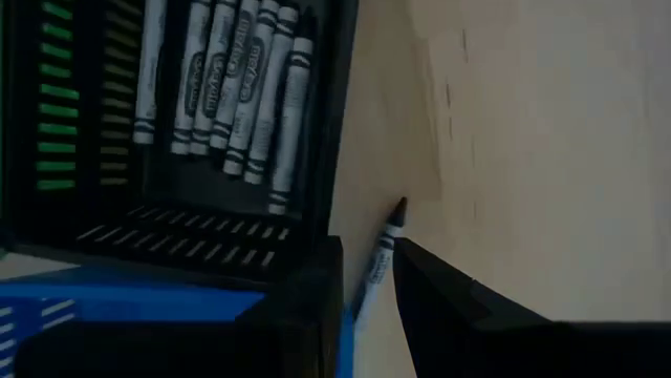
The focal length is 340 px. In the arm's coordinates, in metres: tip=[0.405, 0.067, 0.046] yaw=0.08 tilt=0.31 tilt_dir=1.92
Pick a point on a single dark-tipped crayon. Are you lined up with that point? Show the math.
Single dark-tipped crayon: pixel (380, 260)
Going straight down, the gripper lands at: (368, 223)
Gap right in the picture: about 0.006 m
Gap up in the picture: about -0.018 m
Picture right, in the arm's axes = (cos(yaw), sin(yaw)) = (cos(0.08), sin(0.08)) = (0.997, 0.080)
Picture up, in the arm's axes = (-sin(yaw), cos(yaw)) = (-0.080, 0.997)
Move = gap right * picture right + gap up * picture up = 0.006 * (0.997, 0.080) + (-0.018) * (-0.080, 0.997) = (0.007, -0.017) m
Goal = tip + move = (0.405, 0.067) + (0.007, -0.017) = (0.412, 0.050) m
Length of the move = sqrt(0.007^2 + (-0.017)^2) = 0.018 m
Lined up (within 0.02 m)? 0.018 < 0.02, so yes
